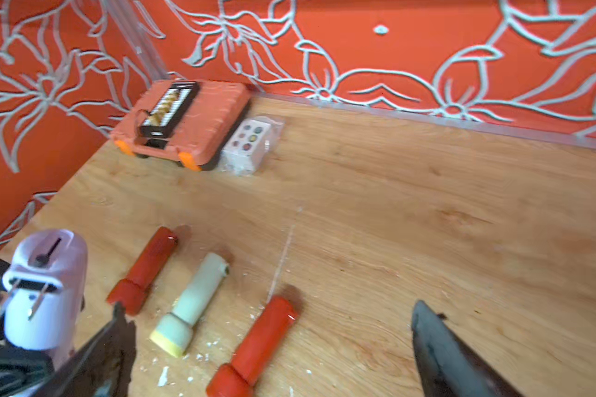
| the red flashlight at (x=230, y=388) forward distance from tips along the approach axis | 12.5 cm |
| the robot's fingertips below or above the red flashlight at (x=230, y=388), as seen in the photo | above |
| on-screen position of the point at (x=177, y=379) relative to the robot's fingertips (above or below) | below |
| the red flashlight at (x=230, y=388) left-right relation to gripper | left |
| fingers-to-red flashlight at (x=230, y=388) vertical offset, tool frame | down: 26.2 cm |
